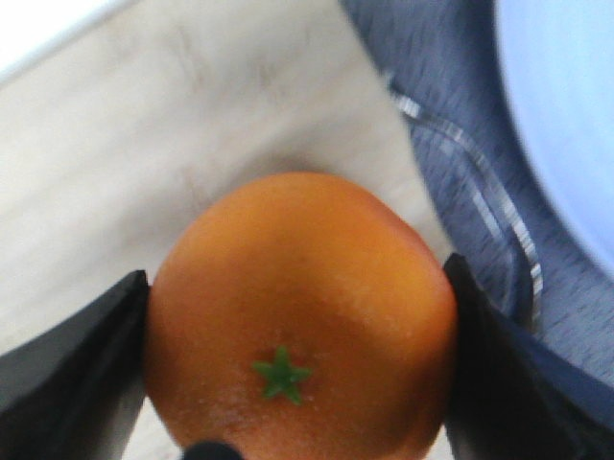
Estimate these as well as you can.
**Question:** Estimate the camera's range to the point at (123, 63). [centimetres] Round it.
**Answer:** 15 centimetres

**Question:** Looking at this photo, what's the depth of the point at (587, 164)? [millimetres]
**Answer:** 164 millimetres

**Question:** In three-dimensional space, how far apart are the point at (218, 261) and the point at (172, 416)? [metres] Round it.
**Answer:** 0.03 metres

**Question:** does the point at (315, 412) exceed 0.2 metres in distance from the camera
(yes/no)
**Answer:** no

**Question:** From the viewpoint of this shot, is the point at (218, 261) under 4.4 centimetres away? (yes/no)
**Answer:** no

